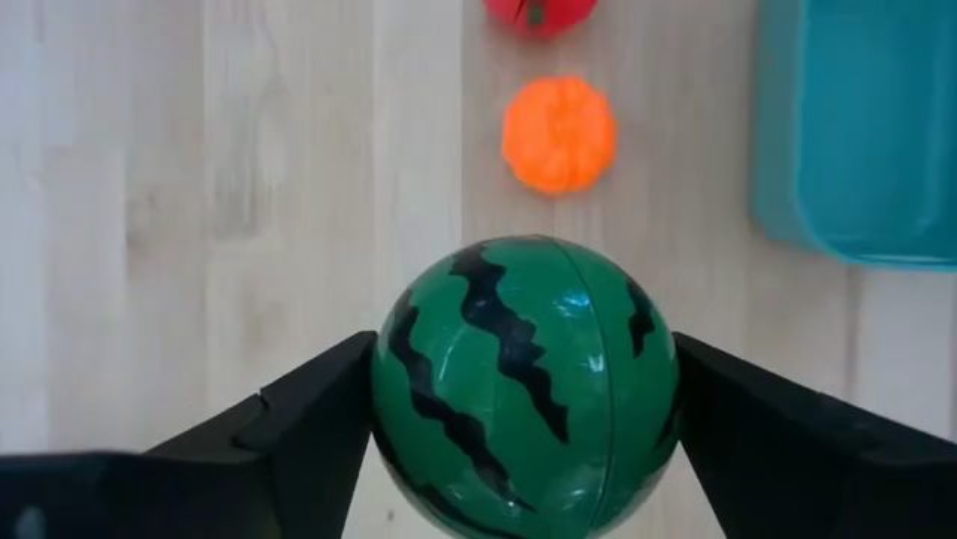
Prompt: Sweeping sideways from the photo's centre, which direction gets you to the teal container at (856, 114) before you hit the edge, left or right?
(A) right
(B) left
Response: A

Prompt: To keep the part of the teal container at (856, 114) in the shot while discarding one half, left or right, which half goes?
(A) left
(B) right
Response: A

